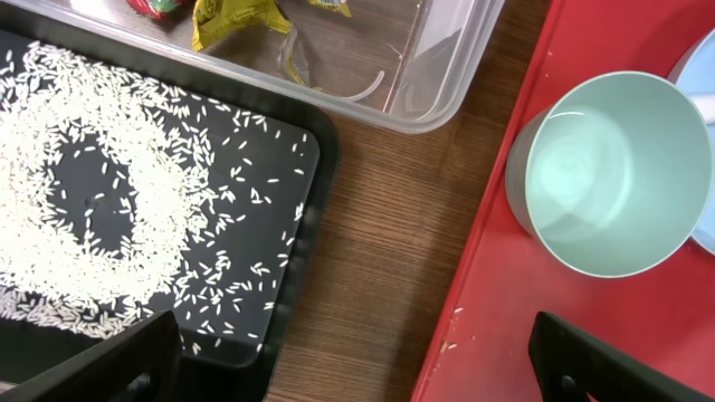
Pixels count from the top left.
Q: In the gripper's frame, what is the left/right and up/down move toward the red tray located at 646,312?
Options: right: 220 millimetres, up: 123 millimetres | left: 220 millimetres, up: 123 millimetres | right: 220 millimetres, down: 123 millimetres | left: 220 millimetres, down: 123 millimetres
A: right: 220 millimetres, down: 123 millimetres
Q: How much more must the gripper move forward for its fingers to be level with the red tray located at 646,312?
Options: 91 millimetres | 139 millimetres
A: 139 millimetres
